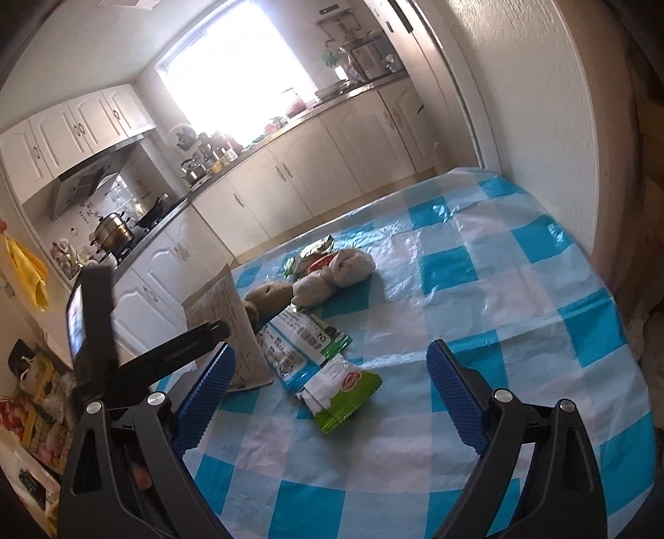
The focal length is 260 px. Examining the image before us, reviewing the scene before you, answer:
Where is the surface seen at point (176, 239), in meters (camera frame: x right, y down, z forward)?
(-1.140, -0.256, 1.593)

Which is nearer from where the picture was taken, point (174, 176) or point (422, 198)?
point (422, 198)

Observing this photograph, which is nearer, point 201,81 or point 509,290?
point 509,290

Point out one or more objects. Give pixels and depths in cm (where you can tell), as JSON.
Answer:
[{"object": "blue-and-white packet", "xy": [299, 344], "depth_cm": 23.9}, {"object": "wall", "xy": [539, 103]}, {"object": "brown bag", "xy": [232, 319], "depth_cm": 26.3}, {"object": "small green-and-white wrapper", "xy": [342, 394], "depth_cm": 17.5}]

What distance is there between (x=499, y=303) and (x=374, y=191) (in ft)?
5.40

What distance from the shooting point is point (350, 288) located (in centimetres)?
29.2

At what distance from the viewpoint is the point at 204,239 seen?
1.86 metres

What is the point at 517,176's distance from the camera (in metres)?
0.25

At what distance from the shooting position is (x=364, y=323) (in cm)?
24.3

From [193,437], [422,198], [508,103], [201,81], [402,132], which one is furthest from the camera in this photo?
[201,81]

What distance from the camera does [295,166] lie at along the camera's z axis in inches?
63.52

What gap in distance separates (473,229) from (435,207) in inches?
3.14

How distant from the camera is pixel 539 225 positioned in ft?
0.67

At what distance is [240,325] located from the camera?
0.26m

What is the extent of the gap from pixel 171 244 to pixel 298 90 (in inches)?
61.47

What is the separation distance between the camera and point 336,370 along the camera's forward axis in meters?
0.19

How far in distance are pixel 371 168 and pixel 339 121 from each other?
38.7 cm

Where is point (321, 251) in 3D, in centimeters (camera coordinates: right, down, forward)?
(-1.7, -3.3, 35.2)
